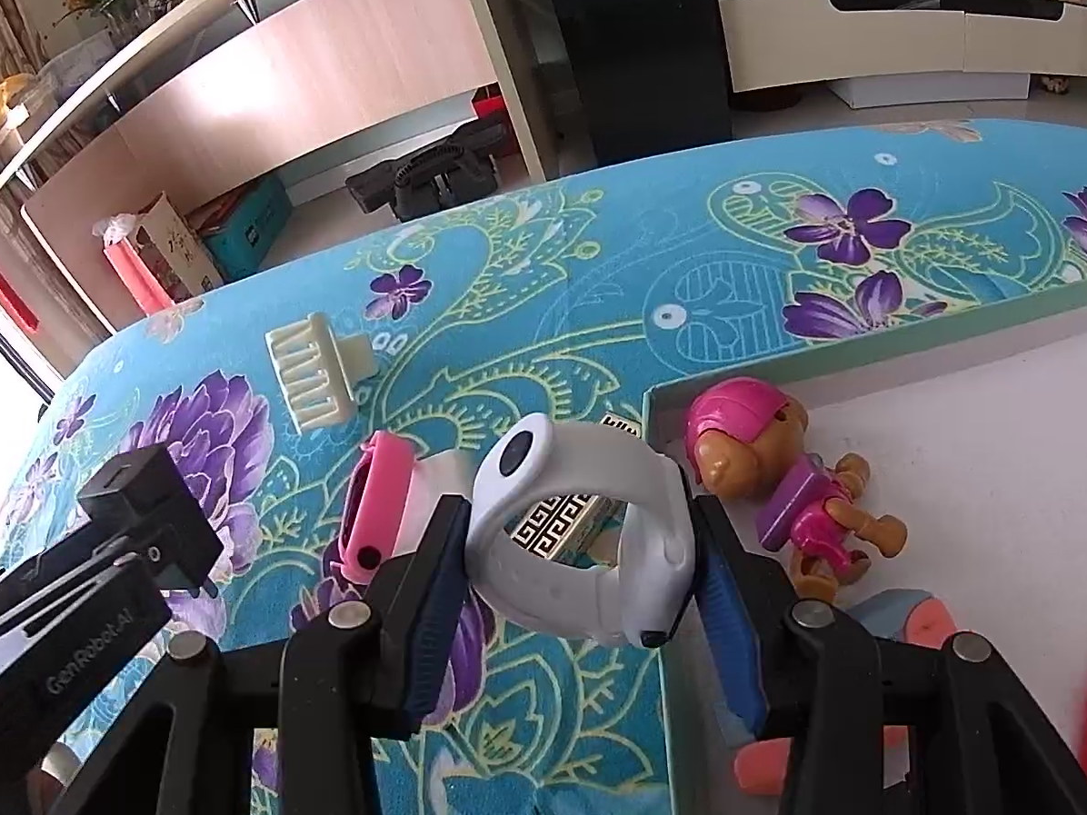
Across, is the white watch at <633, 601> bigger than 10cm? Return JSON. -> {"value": false}
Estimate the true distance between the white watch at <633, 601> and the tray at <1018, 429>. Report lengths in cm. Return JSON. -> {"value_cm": 16}
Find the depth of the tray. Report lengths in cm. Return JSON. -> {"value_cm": 16}
